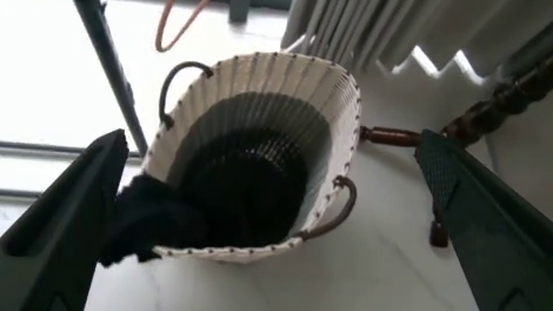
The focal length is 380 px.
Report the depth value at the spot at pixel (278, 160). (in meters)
1.108 meters
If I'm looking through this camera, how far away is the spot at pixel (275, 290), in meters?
1.052 meters
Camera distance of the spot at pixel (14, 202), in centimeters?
100.3 centimeters
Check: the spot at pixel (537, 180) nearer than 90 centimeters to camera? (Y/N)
N
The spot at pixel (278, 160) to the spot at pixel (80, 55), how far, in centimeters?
73.5 centimeters
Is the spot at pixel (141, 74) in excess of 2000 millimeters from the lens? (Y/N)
N
